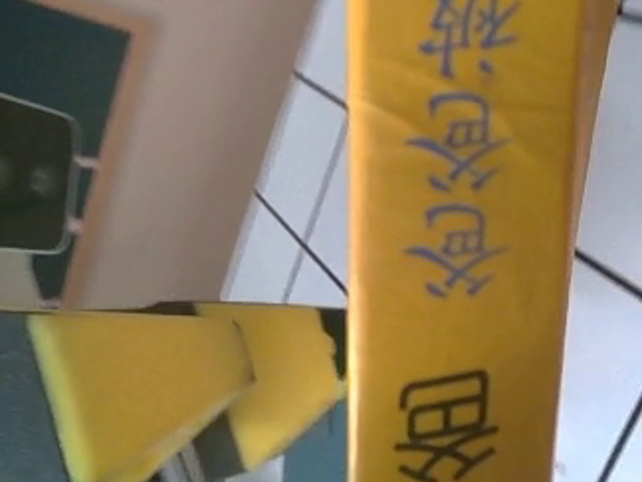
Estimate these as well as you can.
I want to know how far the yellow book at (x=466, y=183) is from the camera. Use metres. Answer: 0.045
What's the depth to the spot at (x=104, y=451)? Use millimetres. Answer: 147
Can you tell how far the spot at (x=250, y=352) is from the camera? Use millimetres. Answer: 253
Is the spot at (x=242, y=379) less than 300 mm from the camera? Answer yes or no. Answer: Yes.
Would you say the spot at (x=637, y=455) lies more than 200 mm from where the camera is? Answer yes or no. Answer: Yes.
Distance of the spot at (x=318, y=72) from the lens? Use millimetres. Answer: 582
